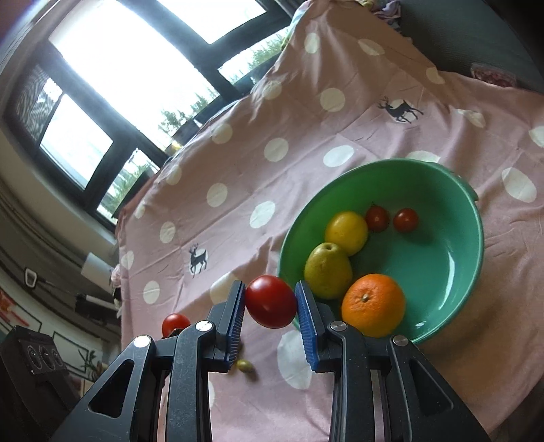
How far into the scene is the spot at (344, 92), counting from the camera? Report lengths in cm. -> 41.3 cm
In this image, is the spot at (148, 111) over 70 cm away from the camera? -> Yes
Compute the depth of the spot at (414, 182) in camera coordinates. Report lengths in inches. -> 7.4 in
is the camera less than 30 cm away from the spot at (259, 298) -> Yes
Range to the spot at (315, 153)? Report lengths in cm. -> 44.1 cm
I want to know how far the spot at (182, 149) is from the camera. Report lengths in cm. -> 63.5 cm
